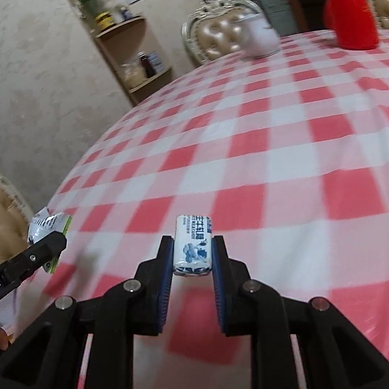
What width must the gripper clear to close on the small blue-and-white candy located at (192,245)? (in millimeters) 19 mm.
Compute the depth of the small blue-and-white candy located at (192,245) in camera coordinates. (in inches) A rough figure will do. 4 in.
